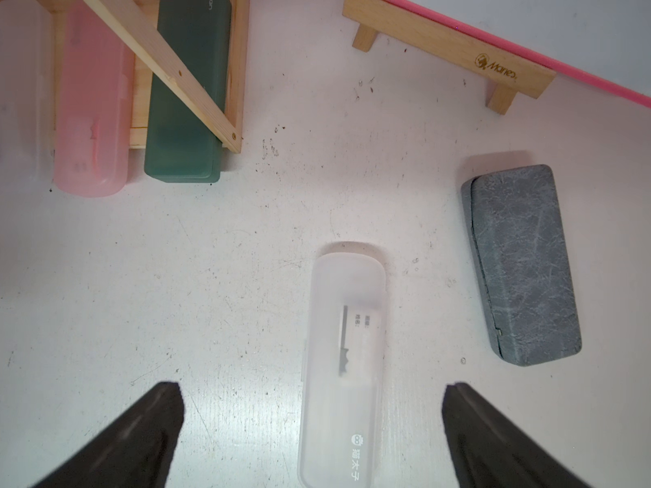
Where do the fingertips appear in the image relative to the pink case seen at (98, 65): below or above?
The fingertips appear below the pink case seen at (98, 65) in the image.
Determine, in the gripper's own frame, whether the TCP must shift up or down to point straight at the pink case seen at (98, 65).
In the tool frame, pointing straight at the pink case seen at (98, 65) requires the gripper to move up.
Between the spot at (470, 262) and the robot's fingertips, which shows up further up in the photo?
The spot at (470, 262) is further up in the photo.
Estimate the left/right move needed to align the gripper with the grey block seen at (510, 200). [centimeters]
That's 17.1 centimetres to the right.
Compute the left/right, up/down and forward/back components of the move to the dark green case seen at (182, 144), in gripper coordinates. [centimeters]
Using the gripper's own axes, the move from the fingertips to the dark green case seen at (182, 144) is 13.6 centimetres to the left, 4.9 centimetres up and 21.9 centimetres forward.
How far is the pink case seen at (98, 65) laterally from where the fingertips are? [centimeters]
24.3 centimetres to the left.
